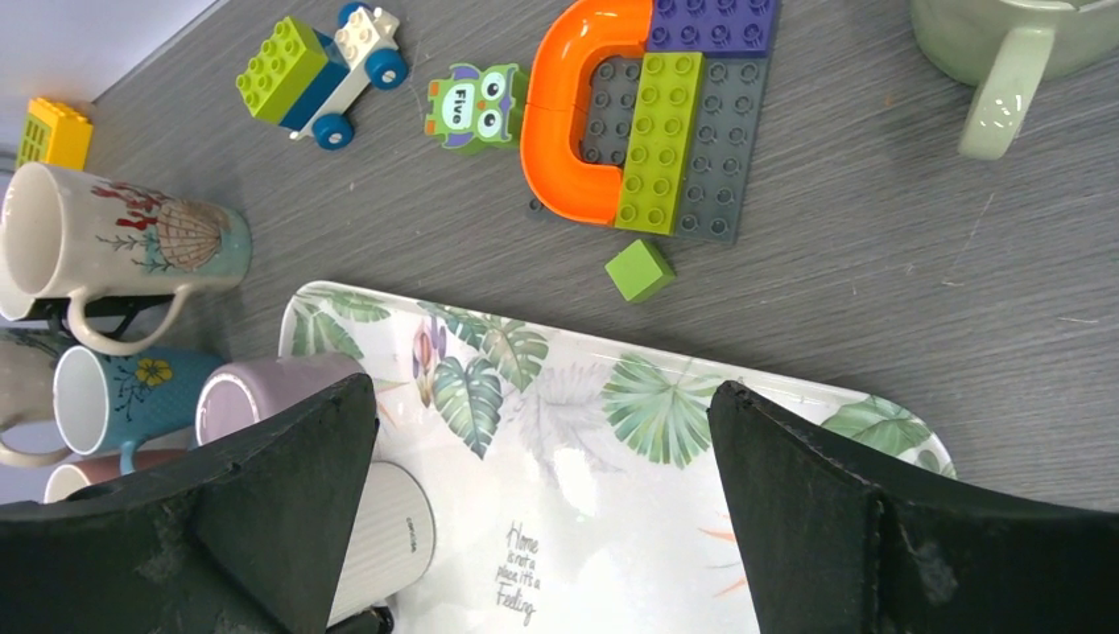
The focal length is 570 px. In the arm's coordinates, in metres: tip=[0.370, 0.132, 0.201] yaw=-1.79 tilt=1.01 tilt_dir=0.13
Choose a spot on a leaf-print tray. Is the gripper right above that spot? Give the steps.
Leaf-print tray: pixel (545, 435)
Spot straight below the gripper: (700, 371)
Error right in the image: about -0.098 m
Error up in the image: about -0.041 m
Image right, in the arm's axes = (cos(yaw), sin(yaw)) = (cos(-1.79), sin(-1.79)) = (-0.217, -0.976)
Image up, in the arm's axes = (-sin(yaw), cos(yaw)) = (0.976, -0.217)
Move = error right * image right + error up * image up = -0.098 * (-0.217, -0.976) + (-0.041) * (0.976, -0.217) = (-0.019, 0.105) m
Goal = tip + move = (0.370, 0.132) + (-0.019, 0.105) = (0.351, 0.237) m
Distance to move = sqrt((-0.019)^2 + 0.105^2) = 0.107 m
Lined up (within 0.02 m)? 0.107 >= 0.02, so no
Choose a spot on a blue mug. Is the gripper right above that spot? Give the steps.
Blue mug: pixel (126, 396)
Spot straight below the gripper: (700, 371)
Error right in the image: about -0.402 m
Error up in the image: about -0.023 m
Image right, in the arm's axes = (cos(yaw), sin(yaw)) = (cos(-1.79), sin(-1.79)) = (-0.217, -0.976)
Image up, in the arm's axes = (-sin(yaw), cos(yaw)) = (0.976, -0.217)
Move = error right * image right + error up * image up = -0.402 * (-0.217, -0.976) + (-0.023) * (0.976, -0.217) = (0.065, 0.397) m
Goal = tip + move = (0.370, 0.132) + (0.065, 0.397) = (0.435, 0.529) m
Distance to move = sqrt(0.065^2 + 0.397^2) = 0.402 m
Lined up (within 0.02 m)? 0.402 >= 0.02, so no
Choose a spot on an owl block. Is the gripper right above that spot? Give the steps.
Owl block: pixel (475, 118)
Spot straight below the gripper: (700, 371)
Error right in the image: about -0.136 m
Error up in the image: about 0.158 m
Image right, in the arm's axes = (cos(yaw), sin(yaw)) = (cos(-1.79), sin(-1.79)) = (-0.217, -0.976)
Image up, in the arm's axes = (-sin(yaw), cos(yaw)) = (0.976, -0.217)
Move = error right * image right + error up * image up = -0.136 * (-0.217, -0.976) + 0.158 * (0.976, -0.217) = (0.184, 0.098) m
Goal = tip + move = (0.370, 0.132) + (0.184, 0.098) = (0.554, 0.230) m
Distance to move = sqrt(0.184^2 + 0.098^2) = 0.208 m
Lined up (within 0.02 m)? 0.208 >= 0.02, so no
